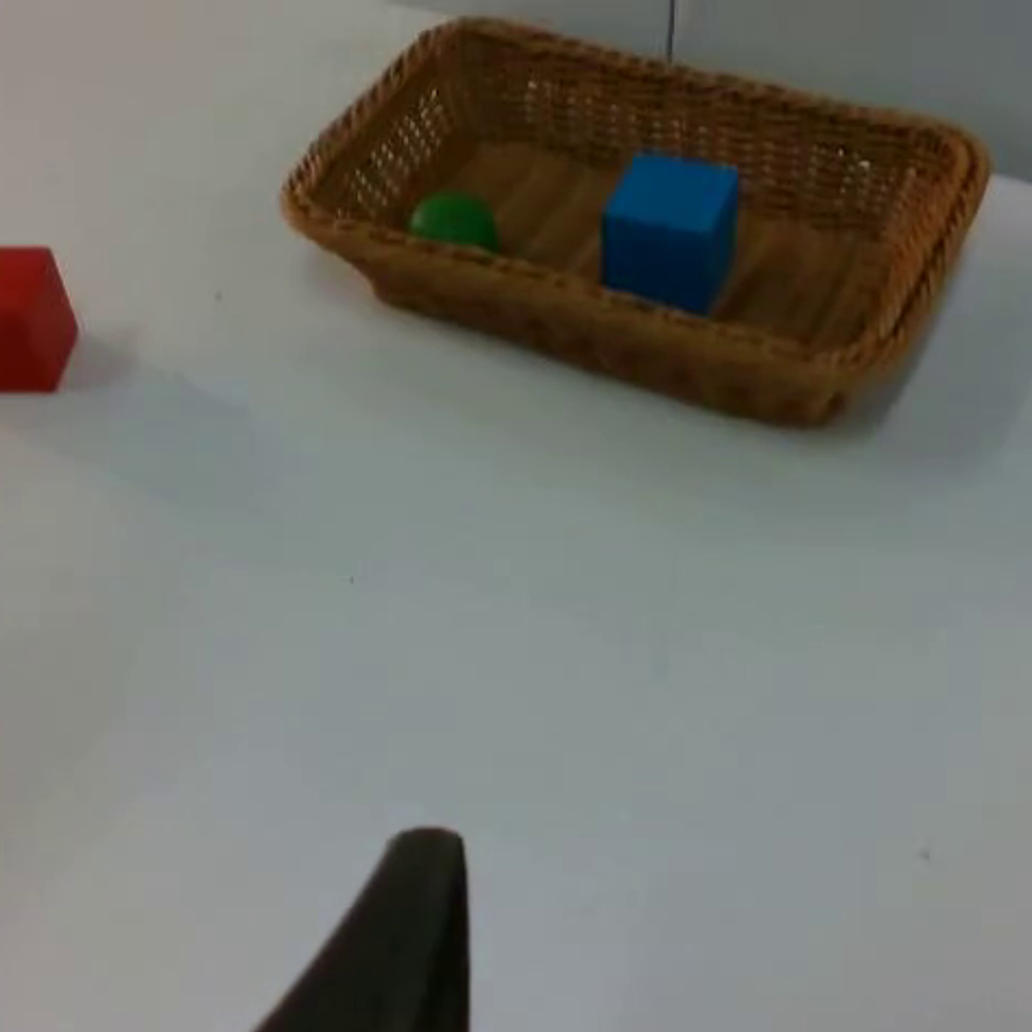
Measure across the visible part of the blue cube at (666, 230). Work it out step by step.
Physical size ≈ 6.3 cm
Edges: (602, 218), (733, 244)
Apparent size = sqrt((733 - 602)^2 + (244 - 218)^2) = 134 px
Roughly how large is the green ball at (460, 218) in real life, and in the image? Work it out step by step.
Physical size ≈ 3.7 cm
Edges: (415, 210), (494, 225)
Apparent size = sqrt((494 - 415)^2 + (225 - 210)^2) = 80 px
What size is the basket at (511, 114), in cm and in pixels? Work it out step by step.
Physical size ≈ 29.5 cm
Edges: (312, 147), (939, 292)
Apparent size = sqrt((939 - 312)^2 + (292 - 147)^2) = 644 px
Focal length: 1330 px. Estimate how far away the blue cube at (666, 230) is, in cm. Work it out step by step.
Depth = focal length * physical size / apparent size = 1330 * 6.3 / 134 = 62.5 cm
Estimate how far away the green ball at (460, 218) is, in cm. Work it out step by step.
Depth = focal length * physical size / apparent size = 1330 * 3.7 / 80 = 61.5 cm
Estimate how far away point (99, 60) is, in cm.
82.4
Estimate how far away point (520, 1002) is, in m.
0.409
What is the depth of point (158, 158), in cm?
74.5
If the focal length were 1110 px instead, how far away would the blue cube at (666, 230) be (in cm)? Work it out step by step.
Depth = focal length * physical size / apparent size = 1110 * 6.3 / 134 = 52.2 cm
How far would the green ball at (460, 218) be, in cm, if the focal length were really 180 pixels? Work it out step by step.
Depth = focal length * physical size / apparent size = 180 * 3.7 / 80 = 8.3 cm
